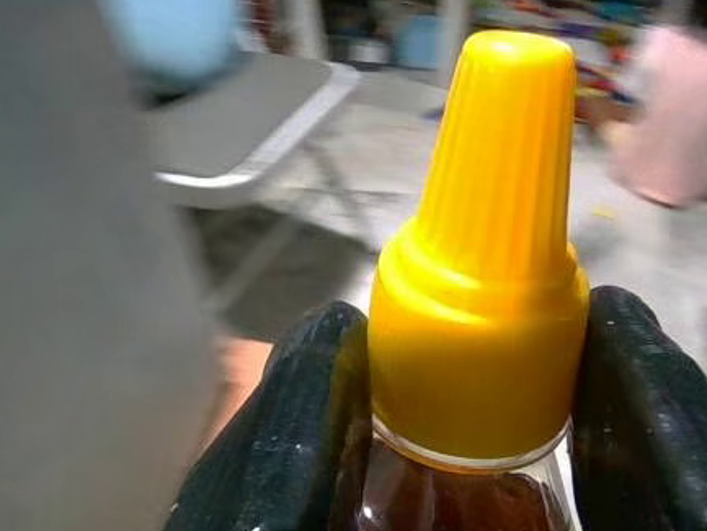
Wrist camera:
Of point <660, 412> and point <203, 128>, the lower depth value goes to point <660, 412>.
The distance between the camera and point <536, 244> comes out to 72 mm.
The camera sees point <430, 286> at a depth of 75 mm.
